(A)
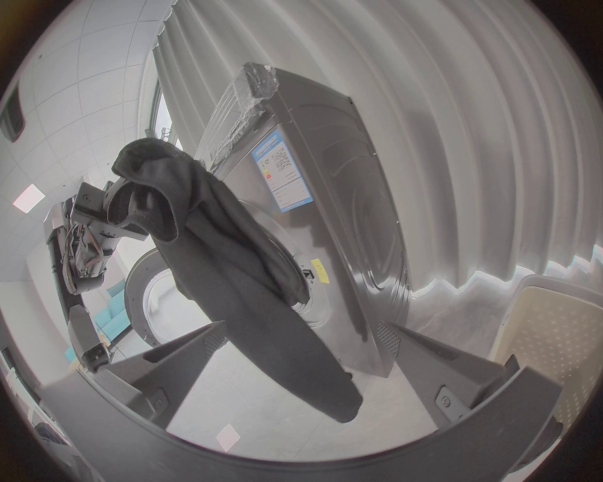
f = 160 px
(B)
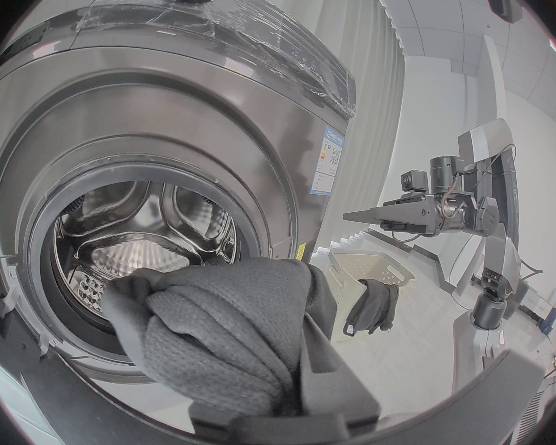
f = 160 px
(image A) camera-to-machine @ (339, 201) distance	248 millimeters
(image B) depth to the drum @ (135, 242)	359 millimeters
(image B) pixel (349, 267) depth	747 millimeters
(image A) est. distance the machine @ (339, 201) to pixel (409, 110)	471 millimeters
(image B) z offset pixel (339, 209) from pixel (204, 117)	1223 millimeters
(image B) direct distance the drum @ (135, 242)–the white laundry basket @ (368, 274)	1010 millimeters
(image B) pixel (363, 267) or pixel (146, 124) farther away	pixel (363, 267)
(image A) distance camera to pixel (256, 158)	233 millimeters
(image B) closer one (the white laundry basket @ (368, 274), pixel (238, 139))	pixel (238, 139)
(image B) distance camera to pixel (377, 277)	754 millimeters
